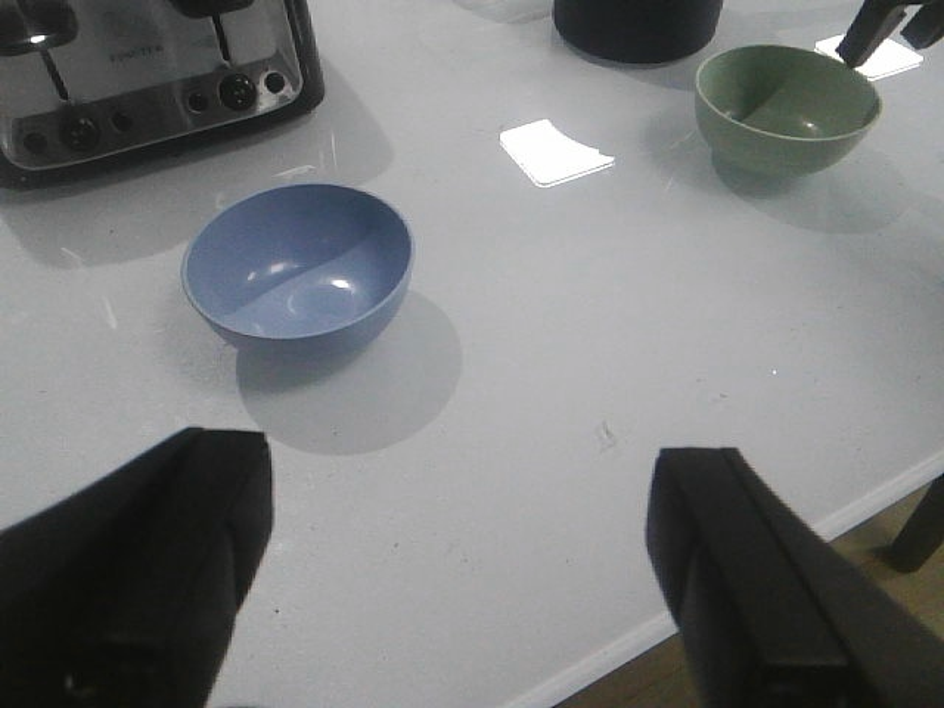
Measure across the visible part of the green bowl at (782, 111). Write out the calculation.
Actual span: about 13.3 cm
Opposite edges: (696, 110), (879, 110)
Span in the image = 879 - 696 = 183 px
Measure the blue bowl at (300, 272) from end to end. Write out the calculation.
Actual span: about 13.0 cm
Opposite edges: (182, 271), (409, 271)
Span in the image = 409 - 182 = 227 px
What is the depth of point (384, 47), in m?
0.710
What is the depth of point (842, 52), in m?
0.536
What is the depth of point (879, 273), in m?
0.499
